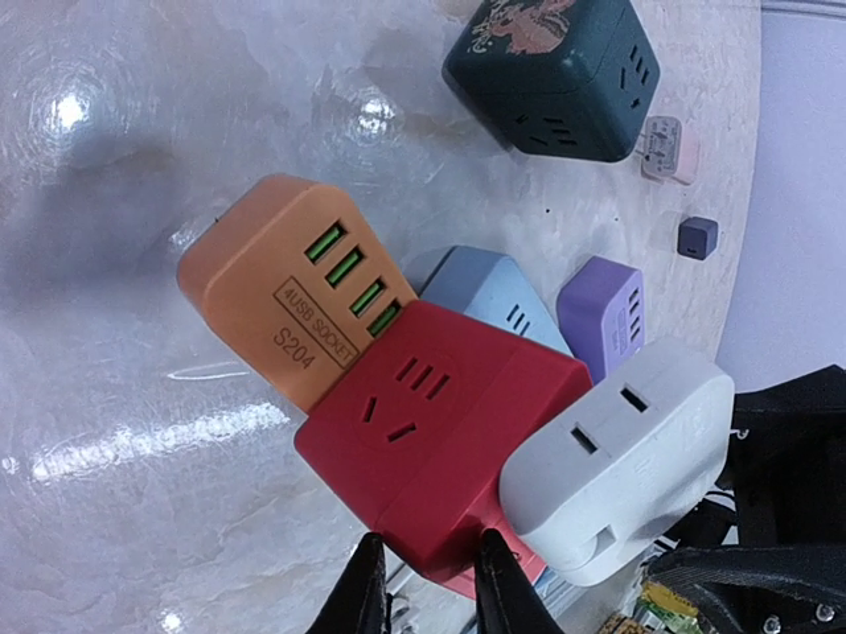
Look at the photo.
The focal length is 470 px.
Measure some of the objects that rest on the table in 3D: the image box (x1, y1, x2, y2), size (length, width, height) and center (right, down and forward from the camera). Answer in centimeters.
orange USB socket cube: [178, 174, 416, 412]; [4.9, 4.7, 3.3]; [-3.9, -1.1, 12.8] cm

